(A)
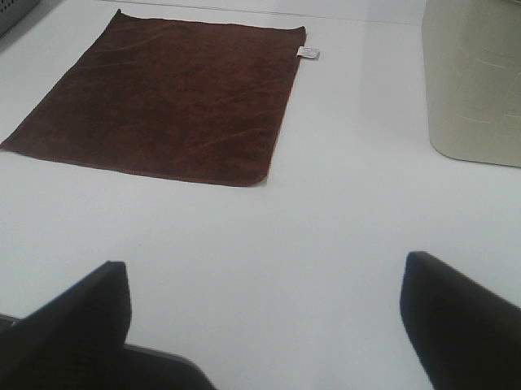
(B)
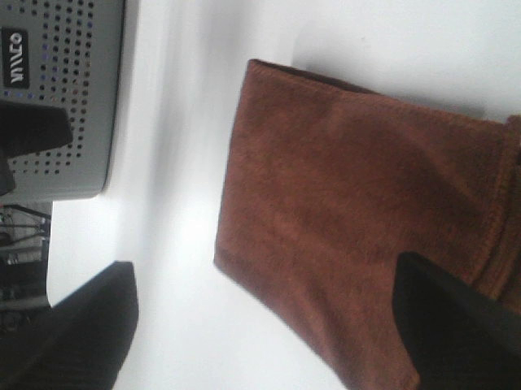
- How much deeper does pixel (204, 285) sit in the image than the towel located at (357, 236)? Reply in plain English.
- It's 9.0 cm deeper.
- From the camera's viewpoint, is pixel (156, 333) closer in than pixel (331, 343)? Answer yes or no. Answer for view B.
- no
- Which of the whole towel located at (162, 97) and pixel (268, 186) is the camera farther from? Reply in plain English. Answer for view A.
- That's the whole towel located at (162, 97).
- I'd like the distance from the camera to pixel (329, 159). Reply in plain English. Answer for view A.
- 46.8 cm or so.
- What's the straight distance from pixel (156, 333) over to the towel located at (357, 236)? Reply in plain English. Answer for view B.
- About 18.9 cm.
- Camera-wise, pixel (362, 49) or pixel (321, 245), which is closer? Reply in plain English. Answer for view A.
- Pretty sure it's pixel (321, 245).
